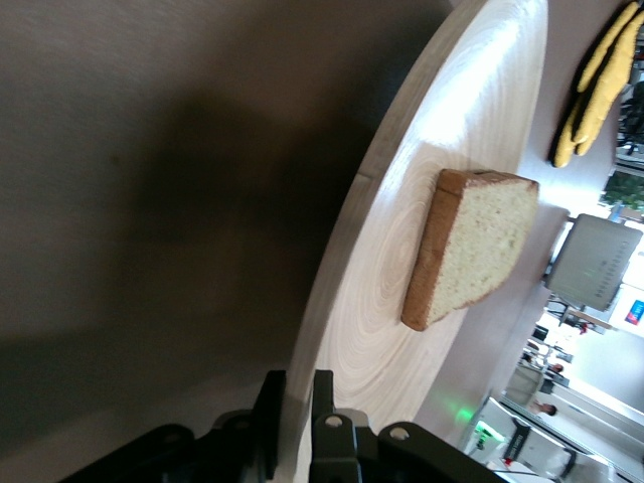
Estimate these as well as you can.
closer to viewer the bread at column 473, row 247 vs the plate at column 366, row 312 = plate
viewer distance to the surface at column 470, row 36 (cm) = 17.8
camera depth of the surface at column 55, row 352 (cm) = 11.8
